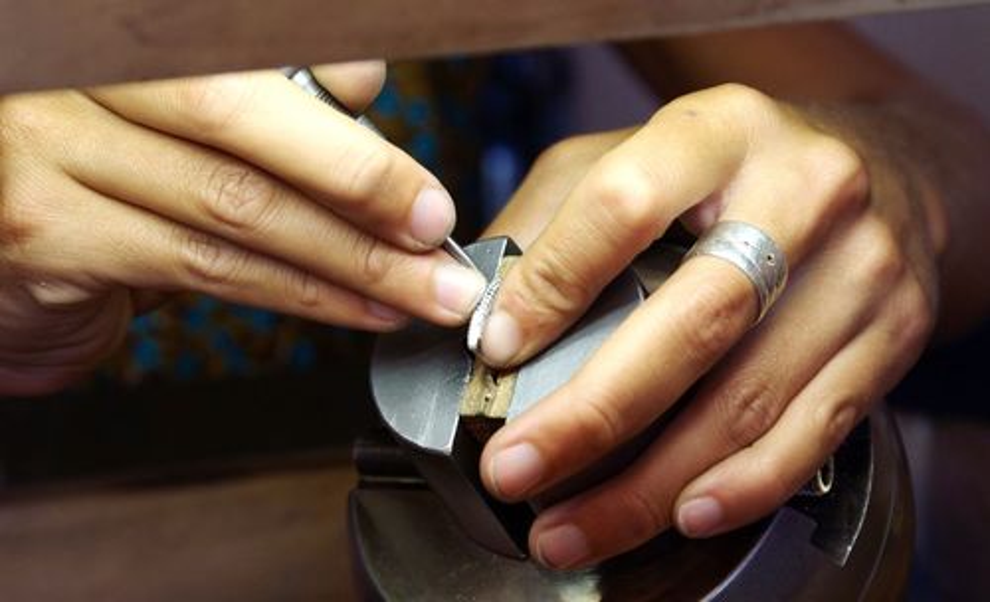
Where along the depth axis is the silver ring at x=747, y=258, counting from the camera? About 0.446 metres.
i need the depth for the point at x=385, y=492 About 0.474 metres.
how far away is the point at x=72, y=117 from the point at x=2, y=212 About 0.031 metres.
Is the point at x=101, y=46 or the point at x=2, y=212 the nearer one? The point at x=101, y=46.
